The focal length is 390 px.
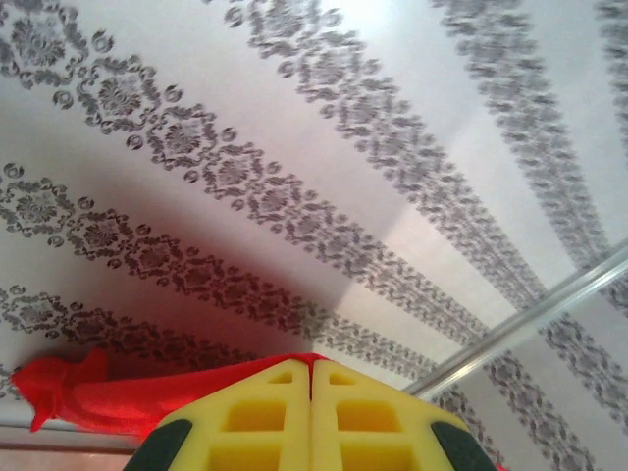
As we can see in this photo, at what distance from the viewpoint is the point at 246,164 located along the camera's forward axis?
0.382 m

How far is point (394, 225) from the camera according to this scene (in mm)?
511

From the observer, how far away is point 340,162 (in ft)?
1.369

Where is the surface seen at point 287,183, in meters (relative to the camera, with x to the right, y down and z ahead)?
(-0.022, -0.058, 0.414)

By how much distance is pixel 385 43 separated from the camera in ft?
1.131

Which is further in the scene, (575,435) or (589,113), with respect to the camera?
(575,435)

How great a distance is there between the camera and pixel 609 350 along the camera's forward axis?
69.1 cm

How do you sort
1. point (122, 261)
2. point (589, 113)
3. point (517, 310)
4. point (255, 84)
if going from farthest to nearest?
point (517, 310), point (589, 113), point (122, 261), point (255, 84)

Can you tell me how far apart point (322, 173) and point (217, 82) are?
14.6 cm

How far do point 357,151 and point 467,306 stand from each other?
0.448m

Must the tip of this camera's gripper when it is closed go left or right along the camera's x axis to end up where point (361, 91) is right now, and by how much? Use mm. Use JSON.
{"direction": "right", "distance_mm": 51}

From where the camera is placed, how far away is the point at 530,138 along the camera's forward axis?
1.579ft

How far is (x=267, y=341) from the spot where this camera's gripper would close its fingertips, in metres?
0.526

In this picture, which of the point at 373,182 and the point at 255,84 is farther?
the point at 373,182

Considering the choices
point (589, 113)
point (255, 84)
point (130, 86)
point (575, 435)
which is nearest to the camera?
point (130, 86)

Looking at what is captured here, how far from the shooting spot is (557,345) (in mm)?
746

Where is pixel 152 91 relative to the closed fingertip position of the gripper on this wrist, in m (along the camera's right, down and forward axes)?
(-0.126, -0.153, 0.216)

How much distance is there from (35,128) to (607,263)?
2.989ft

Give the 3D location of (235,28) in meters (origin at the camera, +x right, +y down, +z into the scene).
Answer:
(-0.056, -0.164, 0.299)

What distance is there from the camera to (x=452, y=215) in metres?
0.533

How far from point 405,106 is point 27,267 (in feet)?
1.361

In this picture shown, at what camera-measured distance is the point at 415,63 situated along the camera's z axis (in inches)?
14.45

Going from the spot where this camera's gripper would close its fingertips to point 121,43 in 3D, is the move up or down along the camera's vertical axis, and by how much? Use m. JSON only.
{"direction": "up", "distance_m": 0.178}

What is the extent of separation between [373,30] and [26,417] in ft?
2.116

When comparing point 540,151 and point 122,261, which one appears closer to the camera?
point 122,261

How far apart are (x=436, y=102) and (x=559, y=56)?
0.149 m

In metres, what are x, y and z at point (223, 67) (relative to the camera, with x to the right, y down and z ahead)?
(-0.069, -0.141, 0.315)
